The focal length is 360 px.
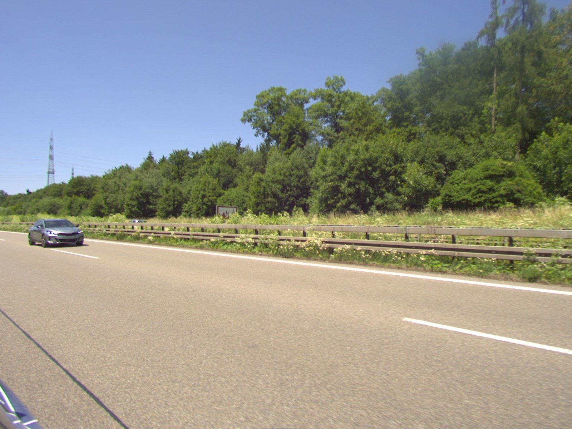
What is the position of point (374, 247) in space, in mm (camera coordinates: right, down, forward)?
(2686, 967, 10892)

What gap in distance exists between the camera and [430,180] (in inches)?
1571

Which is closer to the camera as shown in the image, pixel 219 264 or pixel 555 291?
pixel 555 291

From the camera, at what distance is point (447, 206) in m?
37.7

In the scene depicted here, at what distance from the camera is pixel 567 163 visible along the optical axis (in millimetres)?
35358

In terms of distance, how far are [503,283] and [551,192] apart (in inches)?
1337

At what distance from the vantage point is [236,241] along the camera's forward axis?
15343 millimetres

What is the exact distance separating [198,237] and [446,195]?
93.0 feet

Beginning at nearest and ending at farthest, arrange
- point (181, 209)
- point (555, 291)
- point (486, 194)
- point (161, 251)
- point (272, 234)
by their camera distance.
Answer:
1. point (555, 291)
2. point (272, 234)
3. point (161, 251)
4. point (486, 194)
5. point (181, 209)

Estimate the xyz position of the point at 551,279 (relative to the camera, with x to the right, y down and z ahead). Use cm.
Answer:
(572, 136, 772)

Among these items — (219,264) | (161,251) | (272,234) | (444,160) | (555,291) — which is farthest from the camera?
(444,160)

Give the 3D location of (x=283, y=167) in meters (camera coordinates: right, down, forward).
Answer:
(-0.43, -7.23, 56.26)

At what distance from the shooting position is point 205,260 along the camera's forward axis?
12606 mm

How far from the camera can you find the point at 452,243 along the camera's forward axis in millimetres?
10005

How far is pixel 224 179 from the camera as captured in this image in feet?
224

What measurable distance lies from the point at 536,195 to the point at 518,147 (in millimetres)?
6391

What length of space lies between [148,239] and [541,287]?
18193mm

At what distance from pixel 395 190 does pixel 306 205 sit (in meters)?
15.2

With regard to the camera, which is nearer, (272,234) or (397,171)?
(272,234)

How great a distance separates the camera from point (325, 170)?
150ft

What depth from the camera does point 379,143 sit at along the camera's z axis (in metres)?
45.3

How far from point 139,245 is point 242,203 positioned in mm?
42730

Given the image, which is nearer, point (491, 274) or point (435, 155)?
point (491, 274)
